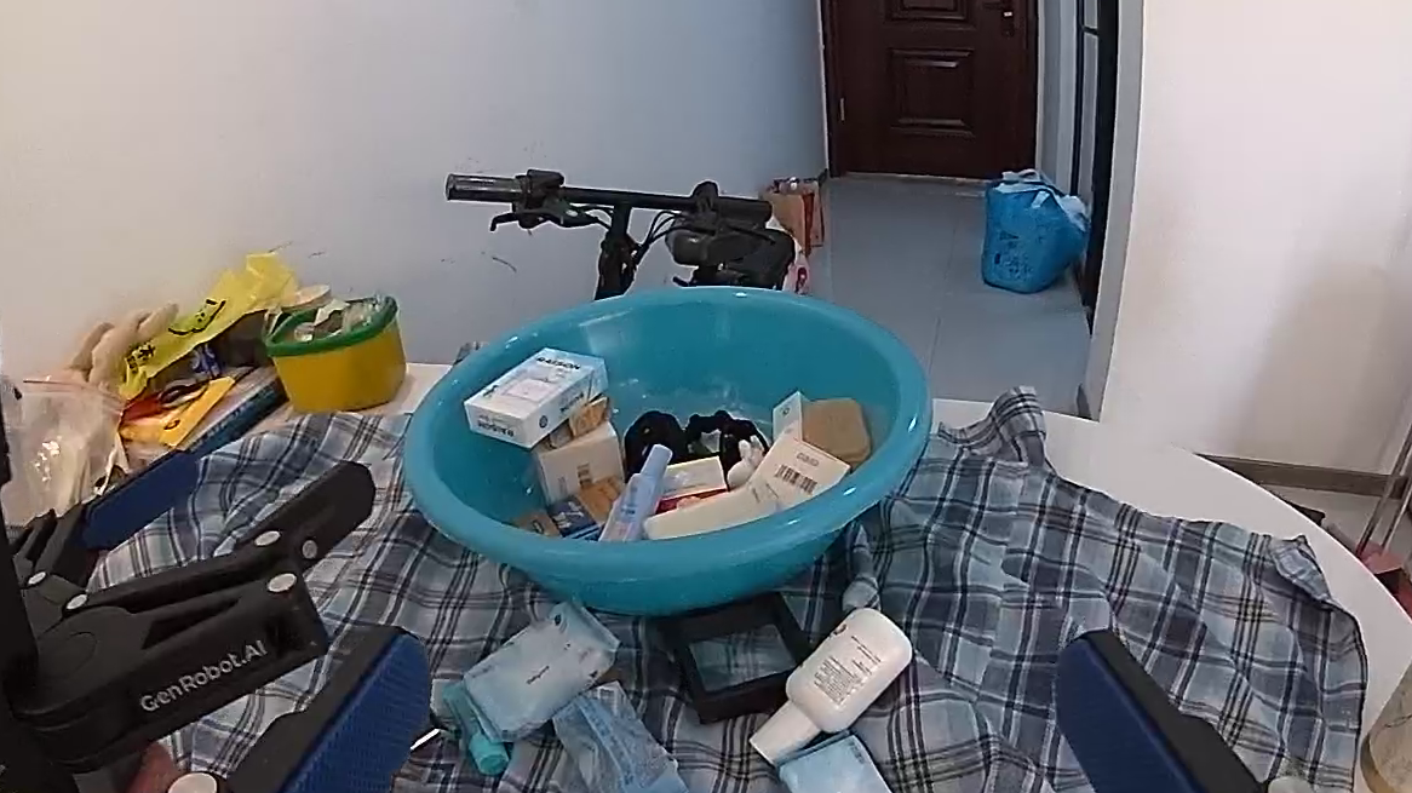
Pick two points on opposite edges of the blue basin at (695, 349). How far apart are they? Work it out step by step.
Physical span ~ 31.4 cm
Edge pixels: (414, 504), (928, 397)
Apparent span = sqrt((928 - 414)**2 + (504 - 397)**2) = 525 px
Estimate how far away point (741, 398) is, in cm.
61.3
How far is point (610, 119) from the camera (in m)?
1.800
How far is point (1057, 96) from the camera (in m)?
3.037
